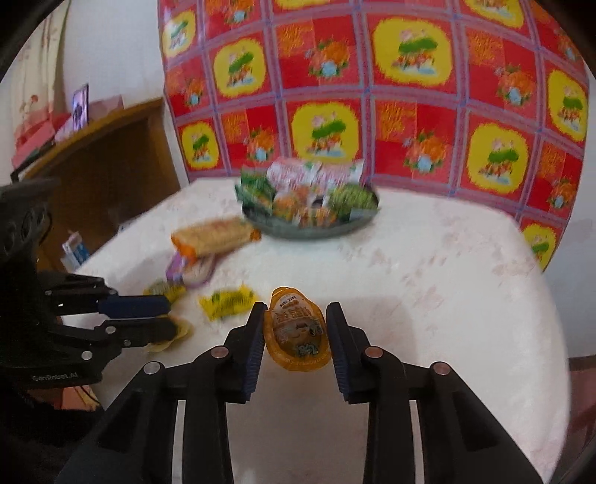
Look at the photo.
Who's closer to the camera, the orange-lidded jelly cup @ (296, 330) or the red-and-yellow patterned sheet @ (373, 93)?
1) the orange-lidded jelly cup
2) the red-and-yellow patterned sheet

1

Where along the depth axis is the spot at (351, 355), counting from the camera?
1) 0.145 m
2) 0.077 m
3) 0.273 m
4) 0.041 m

2

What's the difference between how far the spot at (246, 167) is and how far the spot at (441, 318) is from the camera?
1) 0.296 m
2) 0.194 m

1

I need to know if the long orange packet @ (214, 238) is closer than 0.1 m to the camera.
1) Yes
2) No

2

